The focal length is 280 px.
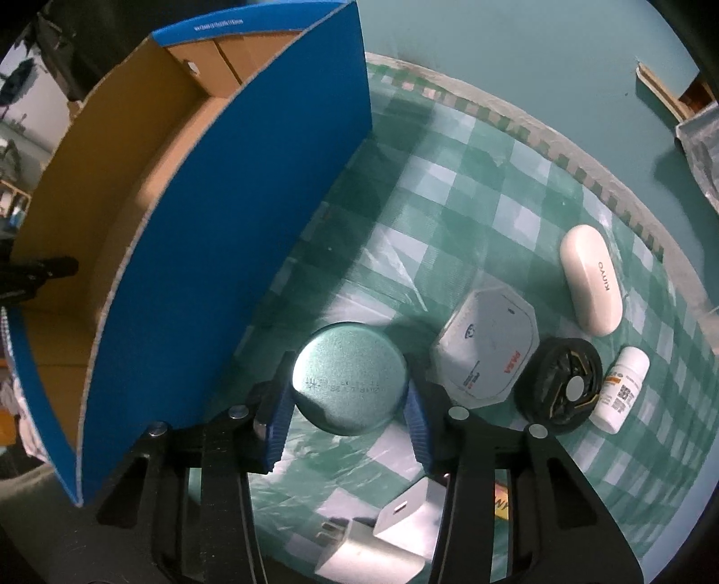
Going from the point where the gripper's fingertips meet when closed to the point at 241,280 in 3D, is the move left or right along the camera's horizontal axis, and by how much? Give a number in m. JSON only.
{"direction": "left", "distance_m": 0.057}

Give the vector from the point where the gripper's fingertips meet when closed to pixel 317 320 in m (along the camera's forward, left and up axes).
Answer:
(0.037, 0.020, 0.018)

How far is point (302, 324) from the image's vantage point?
16.7cm

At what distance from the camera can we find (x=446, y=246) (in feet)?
0.53

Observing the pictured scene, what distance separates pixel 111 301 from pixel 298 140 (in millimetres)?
104

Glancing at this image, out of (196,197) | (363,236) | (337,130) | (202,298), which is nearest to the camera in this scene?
(196,197)

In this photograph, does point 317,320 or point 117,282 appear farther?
point 317,320

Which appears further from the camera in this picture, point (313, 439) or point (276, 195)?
point (313, 439)

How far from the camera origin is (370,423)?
9.1 centimetres

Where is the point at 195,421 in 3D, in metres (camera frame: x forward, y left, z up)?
(0.155, 0.105, -0.090)

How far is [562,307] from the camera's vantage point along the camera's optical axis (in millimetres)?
144

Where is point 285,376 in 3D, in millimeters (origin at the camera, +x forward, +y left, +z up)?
(97, 23, -31)

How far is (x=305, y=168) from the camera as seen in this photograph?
0.14 m

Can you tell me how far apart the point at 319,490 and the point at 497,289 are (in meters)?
0.17

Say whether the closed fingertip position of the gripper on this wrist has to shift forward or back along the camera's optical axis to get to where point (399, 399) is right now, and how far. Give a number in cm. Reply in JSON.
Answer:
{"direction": "back", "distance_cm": 3.6}

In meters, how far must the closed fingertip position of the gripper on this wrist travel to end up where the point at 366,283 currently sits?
0.06

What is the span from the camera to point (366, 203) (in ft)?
0.57

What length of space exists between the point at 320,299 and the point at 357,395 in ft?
0.27

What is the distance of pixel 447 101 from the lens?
1.730 ft

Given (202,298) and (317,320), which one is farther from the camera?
(317,320)

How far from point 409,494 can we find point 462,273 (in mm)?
138

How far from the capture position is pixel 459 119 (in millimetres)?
173

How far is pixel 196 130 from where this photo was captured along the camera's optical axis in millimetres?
212

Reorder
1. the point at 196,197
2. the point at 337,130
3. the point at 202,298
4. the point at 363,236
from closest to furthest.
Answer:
1. the point at 196,197
2. the point at 202,298
3. the point at 337,130
4. the point at 363,236

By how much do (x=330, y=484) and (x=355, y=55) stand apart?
25.3 centimetres

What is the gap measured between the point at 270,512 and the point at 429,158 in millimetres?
279

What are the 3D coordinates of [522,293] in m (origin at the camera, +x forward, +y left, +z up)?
(0.150, -0.110, -0.002)
